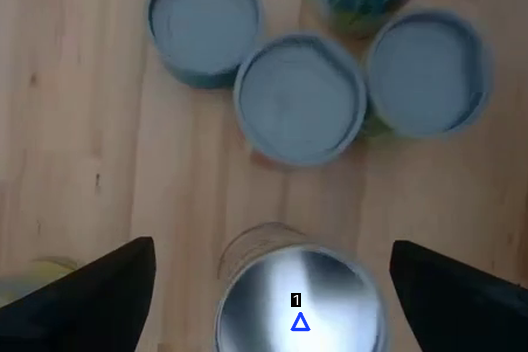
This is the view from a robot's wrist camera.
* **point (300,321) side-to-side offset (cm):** 0.9 right
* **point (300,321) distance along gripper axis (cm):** 1.5
